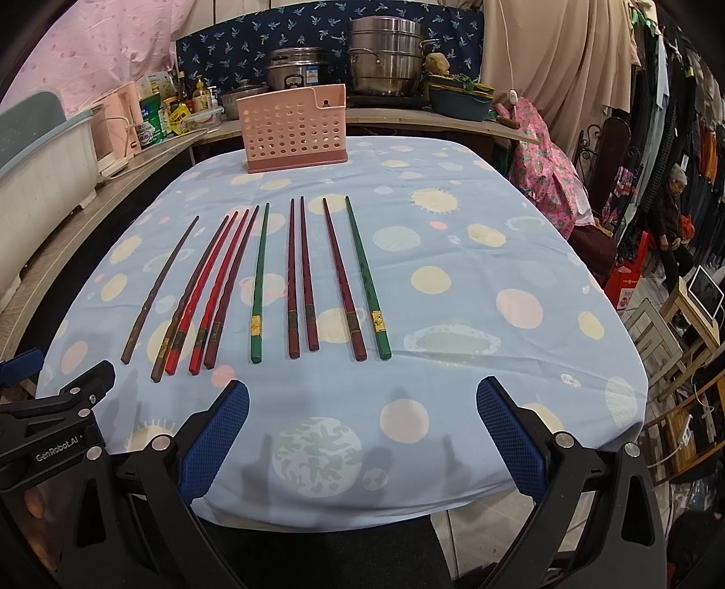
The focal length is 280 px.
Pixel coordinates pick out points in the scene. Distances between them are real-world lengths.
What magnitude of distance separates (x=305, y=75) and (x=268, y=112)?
0.635 metres

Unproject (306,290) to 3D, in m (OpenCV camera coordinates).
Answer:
(-0.048, -0.011, 0.229)

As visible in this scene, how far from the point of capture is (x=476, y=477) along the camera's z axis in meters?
0.134

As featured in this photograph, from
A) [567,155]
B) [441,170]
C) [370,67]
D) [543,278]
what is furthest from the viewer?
[567,155]

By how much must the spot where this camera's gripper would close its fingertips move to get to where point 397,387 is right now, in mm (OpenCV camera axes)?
(20, 17, 45)

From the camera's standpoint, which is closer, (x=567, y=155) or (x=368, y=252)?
(x=368, y=252)

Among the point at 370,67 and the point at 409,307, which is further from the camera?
the point at 370,67

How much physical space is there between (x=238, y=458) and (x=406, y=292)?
0.578 feet

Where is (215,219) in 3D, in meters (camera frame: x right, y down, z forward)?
(-0.200, -0.115, 0.329)

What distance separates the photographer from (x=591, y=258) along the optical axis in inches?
31.49

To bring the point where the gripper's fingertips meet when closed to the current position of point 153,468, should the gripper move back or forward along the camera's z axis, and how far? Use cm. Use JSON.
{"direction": "back", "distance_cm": 7.9}

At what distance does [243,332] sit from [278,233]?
0.447 ft

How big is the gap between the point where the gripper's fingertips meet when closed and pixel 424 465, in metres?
0.065

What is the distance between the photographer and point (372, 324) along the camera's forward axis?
8.26 inches

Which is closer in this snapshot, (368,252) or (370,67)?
(368,252)

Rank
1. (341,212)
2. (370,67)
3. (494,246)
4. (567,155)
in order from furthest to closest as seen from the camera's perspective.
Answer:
(567,155)
(370,67)
(341,212)
(494,246)

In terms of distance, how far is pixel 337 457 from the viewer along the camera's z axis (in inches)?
5.60

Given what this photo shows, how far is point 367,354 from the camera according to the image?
0.191m

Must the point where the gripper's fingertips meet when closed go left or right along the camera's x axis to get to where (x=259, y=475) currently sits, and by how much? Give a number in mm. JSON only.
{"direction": "left", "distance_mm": 61}

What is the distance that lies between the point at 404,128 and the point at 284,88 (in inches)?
19.24

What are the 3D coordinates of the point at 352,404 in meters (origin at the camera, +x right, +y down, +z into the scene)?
(-0.008, 0.062, 0.166)

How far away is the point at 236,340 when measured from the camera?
199 millimetres

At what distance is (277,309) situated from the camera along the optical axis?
0.722ft

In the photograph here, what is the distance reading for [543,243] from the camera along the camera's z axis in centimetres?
28.5

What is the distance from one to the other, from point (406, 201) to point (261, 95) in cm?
30.3

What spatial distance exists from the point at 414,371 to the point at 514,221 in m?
0.261

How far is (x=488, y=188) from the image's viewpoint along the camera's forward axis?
0.384 meters
